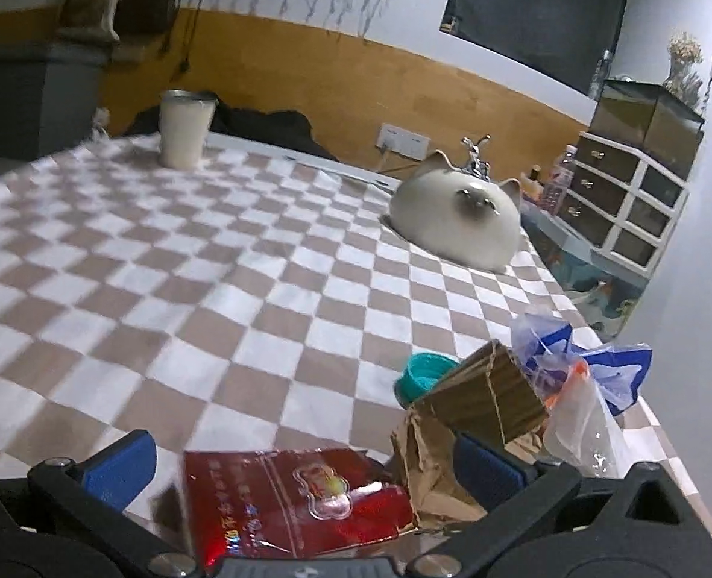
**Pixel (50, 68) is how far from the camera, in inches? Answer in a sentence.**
Pixel (50, 68) sits about 39 in away.

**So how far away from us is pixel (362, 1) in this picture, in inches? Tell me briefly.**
About 50 in from the camera.

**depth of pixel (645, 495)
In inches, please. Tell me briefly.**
Estimated at 3 in.

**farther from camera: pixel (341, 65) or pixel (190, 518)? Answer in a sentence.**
Pixel (341, 65) lies farther out.

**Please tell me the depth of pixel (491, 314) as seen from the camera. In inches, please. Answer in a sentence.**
It's roughly 17 in from the lens.

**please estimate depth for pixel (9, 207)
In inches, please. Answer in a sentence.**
It's roughly 14 in from the lens.

